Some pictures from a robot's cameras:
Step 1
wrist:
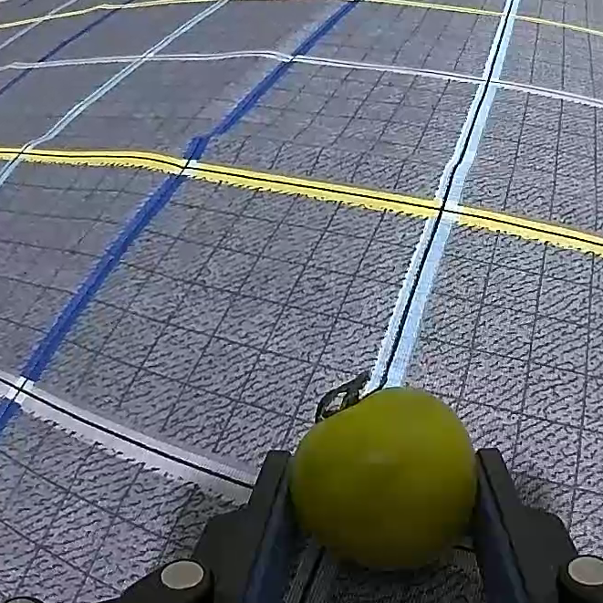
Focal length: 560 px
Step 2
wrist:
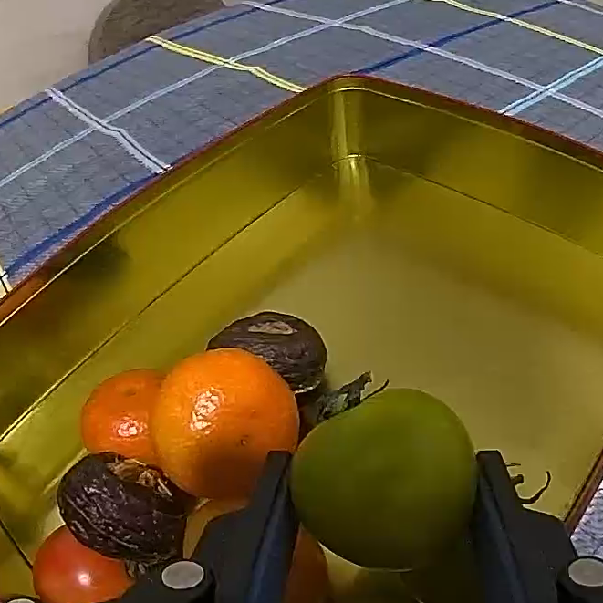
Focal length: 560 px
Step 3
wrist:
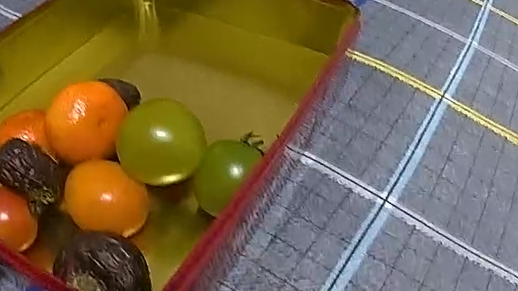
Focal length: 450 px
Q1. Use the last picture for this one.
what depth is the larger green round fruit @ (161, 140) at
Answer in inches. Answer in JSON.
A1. {"result_in": 7.2}

